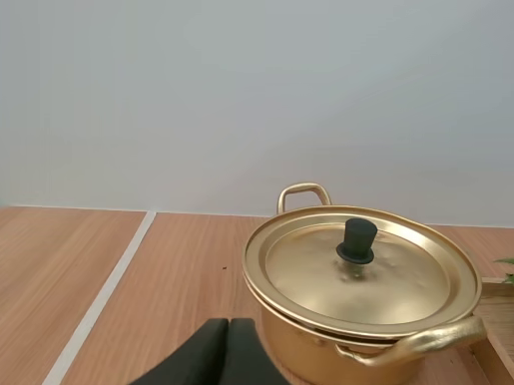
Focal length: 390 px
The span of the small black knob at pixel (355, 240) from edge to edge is 20 mm.
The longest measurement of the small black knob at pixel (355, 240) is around 32 mm.
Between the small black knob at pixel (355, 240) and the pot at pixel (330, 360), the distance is 83 mm.
